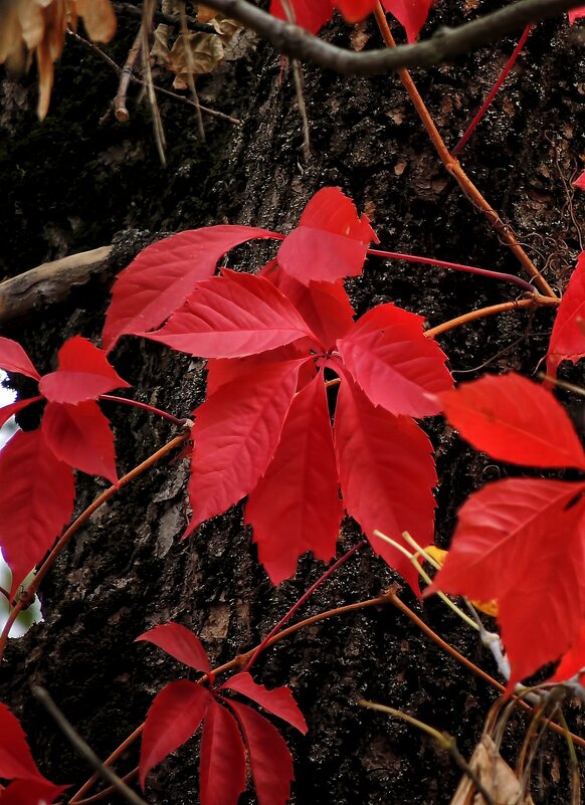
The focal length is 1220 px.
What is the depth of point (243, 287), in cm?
54.1
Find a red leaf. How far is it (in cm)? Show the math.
Position in the image: (385, 475)
Edges: (347, 379), (417, 590)
Size in pixels = √((417 − 347)² + (590 − 379)²) = 222 px
Actual size ≈ 9.5 cm
Depth = focal length × actual size ÷ size in pixels = 1220 × 9.5 ÷ 222 = 52.2 cm
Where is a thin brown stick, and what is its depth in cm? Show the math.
Position in the image: (126, 80)
Edges: (117, 120), (139, 30)
Size in pixels = √((139 − 117)² + (120 − 30)²) = 93 px
Actual size ≈ 5.0 cm
Depth = focal length × actual size ÷ size in pixels = 1220 × 5.0 ÷ 93 = 65.6 cm
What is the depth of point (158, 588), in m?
0.672
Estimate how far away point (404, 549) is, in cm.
50.2
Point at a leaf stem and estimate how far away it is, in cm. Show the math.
Position in the image: (455, 267)
Edges: (369, 249), (534, 287)
Size in pixels = √((534 − 369)² + (287 − 249)²) = 169 px
Actual size ≈ 8.5 cm
Depth = focal length × actual size ÷ size in pixels = 1220 × 8.5 ÷ 169 = 61.4 cm
